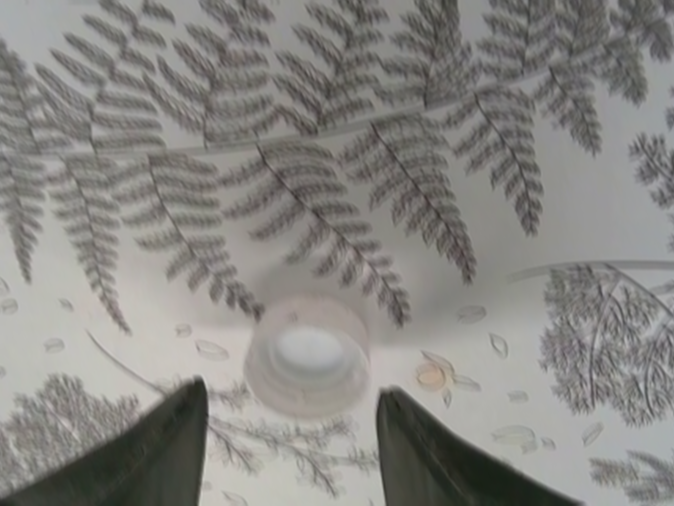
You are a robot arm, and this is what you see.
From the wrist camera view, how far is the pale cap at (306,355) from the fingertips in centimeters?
about 1.4 cm
